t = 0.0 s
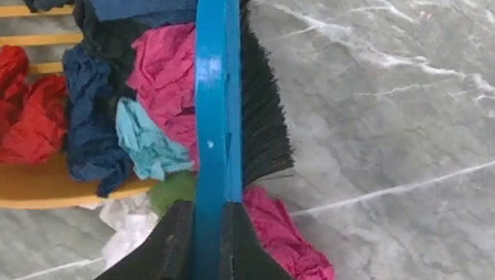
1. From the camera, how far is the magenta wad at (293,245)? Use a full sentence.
The z-distance from the camera to the magenta wad at (293,245) is 23.9 cm.
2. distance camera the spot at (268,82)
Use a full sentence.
The distance from the camera to the spot at (268,82) is 21.3 cm.
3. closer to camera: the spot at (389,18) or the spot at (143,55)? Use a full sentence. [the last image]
In the comparison between the spot at (389,18) and the spot at (143,55), the closer to the camera is the spot at (143,55).
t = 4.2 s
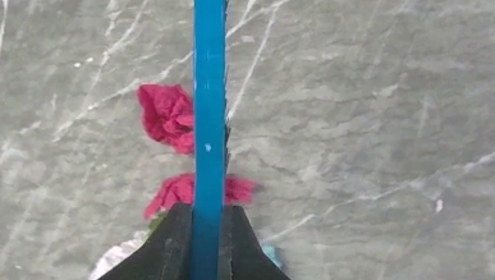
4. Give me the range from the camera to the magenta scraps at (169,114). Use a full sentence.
The camera is separated from the magenta scraps at (169,114) by 38.9 cm.
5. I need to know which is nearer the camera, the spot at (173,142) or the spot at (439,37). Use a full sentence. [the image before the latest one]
Out of the spot at (173,142) and the spot at (439,37), closest to the camera is the spot at (173,142).
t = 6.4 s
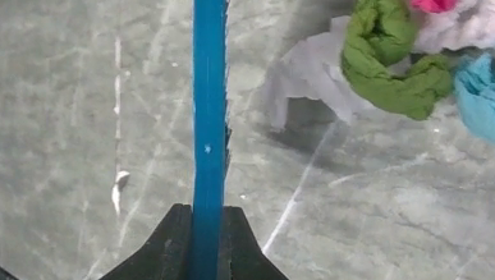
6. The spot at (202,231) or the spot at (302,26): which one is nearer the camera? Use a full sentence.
Comparing the spot at (202,231) and the spot at (302,26), the smaller distance from the camera belongs to the spot at (202,231).
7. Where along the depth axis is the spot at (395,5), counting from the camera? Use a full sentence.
The distance between the lens and the spot at (395,5) is 17.9 cm.
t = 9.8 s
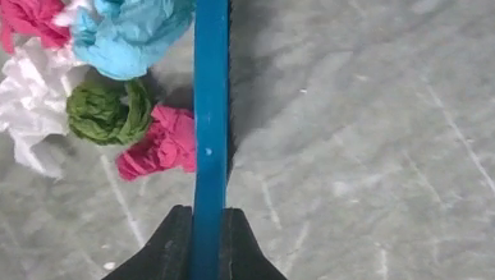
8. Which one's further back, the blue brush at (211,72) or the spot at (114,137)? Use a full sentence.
For the blue brush at (211,72) versus the spot at (114,137), the deeper object is the spot at (114,137).
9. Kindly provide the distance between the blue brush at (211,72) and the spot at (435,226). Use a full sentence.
Measured point to point, the blue brush at (211,72) and the spot at (435,226) are 16.8 cm apart.
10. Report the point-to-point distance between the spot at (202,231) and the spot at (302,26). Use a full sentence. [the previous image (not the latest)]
As the crow flies, the spot at (202,231) to the spot at (302,26) is 14.2 cm.
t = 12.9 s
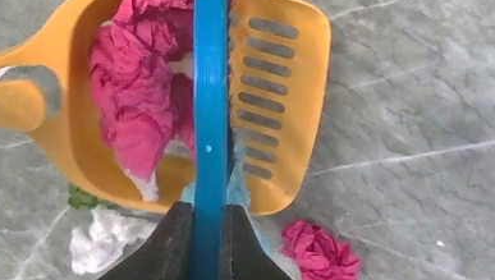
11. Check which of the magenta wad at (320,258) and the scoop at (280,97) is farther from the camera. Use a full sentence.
For the magenta wad at (320,258) versus the scoop at (280,97), the deeper object is the magenta wad.
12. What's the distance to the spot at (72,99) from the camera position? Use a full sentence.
The depth of the spot at (72,99) is 22.3 cm.
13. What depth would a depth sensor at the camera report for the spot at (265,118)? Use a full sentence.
From the viewpoint of this photo, the spot at (265,118) is 24.1 cm away.
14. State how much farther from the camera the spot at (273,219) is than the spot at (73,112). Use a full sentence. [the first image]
Compared with the spot at (73,112), the spot at (273,219) is farther from the lens by 4.5 cm.
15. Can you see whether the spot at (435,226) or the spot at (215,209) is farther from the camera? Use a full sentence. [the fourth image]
Comparing how far the spot at (435,226) and the spot at (215,209) are from the camera, the farther is the spot at (435,226).
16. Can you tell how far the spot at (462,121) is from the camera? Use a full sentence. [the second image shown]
In camera coordinates, the spot at (462,121) has a depth of 37.6 cm.
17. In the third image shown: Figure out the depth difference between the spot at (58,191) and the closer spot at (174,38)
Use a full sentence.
The spot at (58,191) is farther from the camera than the spot at (174,38) by 9.5 cm.
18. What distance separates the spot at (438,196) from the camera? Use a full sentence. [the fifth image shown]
Relative to the camera, the spot at (438,196) sits at a depth of 27.5 cm.
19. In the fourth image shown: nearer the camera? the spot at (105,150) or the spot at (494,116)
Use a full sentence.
Checking the spot at (105,150) against the spot at (494,116), the one with less depth is the spot at (494,116).
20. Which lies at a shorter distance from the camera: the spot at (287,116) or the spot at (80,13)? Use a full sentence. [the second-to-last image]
The nearer to the camera, of the spot at (287,116) and the spot at (80,13), is the spot at (80,13).
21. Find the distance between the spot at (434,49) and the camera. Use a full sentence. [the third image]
The spot at (434,49) lies at roughly 19.0 cm from the camera.
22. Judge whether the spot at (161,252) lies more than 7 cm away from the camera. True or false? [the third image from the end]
True
